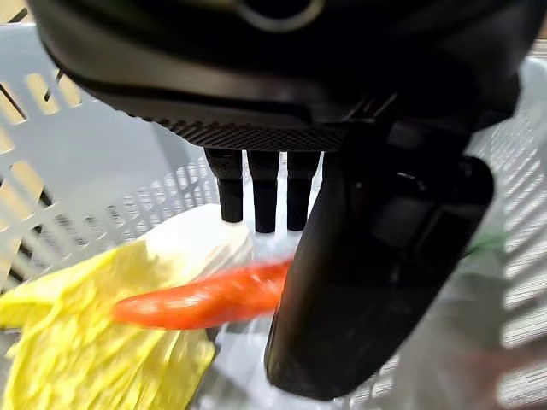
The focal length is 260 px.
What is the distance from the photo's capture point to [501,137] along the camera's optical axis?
224 millimetres

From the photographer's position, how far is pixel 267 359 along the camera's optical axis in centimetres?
11.1

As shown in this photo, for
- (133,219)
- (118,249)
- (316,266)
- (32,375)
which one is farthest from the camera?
(133,219)

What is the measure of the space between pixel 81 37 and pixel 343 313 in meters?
0.085

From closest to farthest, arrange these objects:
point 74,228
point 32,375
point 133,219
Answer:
point 32,375, point 74,228, point 133,219

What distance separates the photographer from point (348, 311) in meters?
0.077

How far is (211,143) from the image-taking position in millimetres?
77

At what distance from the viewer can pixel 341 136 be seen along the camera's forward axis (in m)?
0.064

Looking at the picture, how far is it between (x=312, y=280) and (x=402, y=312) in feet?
0.086

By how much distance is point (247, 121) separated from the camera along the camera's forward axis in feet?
0.199

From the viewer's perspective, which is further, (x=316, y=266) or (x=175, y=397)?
(x=175, y=397)

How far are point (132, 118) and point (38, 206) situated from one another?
8.9 cm

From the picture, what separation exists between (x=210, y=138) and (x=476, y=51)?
61mm

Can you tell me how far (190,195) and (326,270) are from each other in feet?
0.763

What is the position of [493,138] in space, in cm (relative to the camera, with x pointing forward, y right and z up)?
(23.3, 18.6, 6.7)

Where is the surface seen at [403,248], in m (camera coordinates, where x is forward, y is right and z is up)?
(0.062, 0.028, -0.008)

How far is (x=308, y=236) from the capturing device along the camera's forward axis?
0.076m

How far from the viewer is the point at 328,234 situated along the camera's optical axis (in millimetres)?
68

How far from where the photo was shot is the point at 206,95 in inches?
1.98

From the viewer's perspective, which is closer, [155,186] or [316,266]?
[316,266]

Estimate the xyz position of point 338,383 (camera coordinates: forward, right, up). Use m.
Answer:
(0.096, 0.019, -0.063)

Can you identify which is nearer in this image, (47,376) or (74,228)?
(47,376)

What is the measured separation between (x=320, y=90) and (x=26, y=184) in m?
0.210
